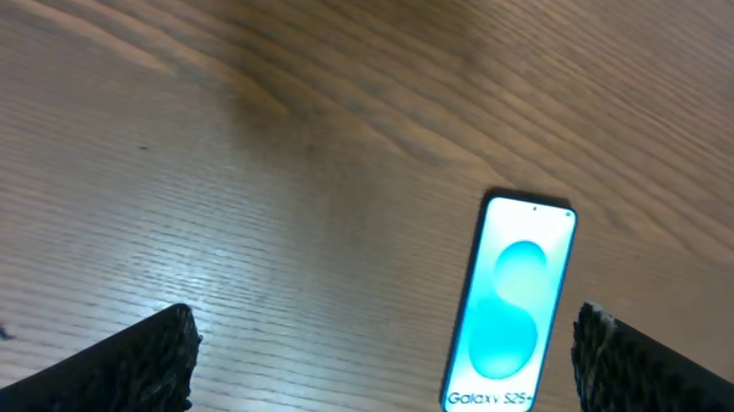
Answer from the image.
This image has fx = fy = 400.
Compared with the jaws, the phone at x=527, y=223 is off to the right.
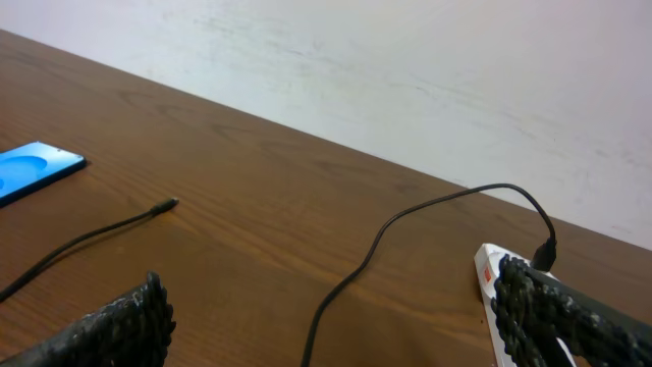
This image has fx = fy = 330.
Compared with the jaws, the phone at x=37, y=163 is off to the left.
